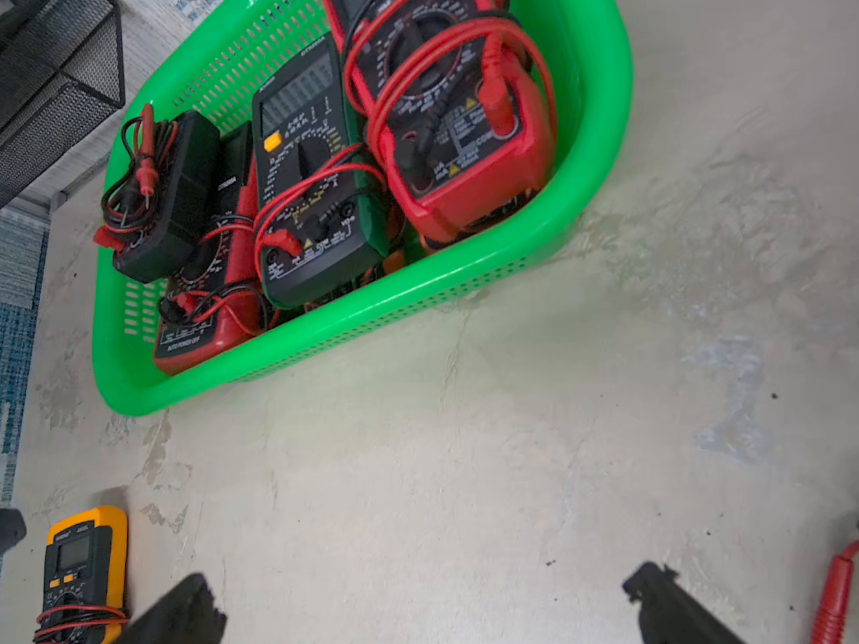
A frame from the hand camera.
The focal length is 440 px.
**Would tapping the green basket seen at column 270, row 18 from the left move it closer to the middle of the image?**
yes

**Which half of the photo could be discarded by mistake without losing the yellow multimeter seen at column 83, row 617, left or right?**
right

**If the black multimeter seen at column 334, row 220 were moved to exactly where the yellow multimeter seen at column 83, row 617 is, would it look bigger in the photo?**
no

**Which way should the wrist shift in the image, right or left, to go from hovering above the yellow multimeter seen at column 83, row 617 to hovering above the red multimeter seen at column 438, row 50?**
right

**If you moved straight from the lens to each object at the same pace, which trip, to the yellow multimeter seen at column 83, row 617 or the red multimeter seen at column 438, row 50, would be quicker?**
the red multimeter

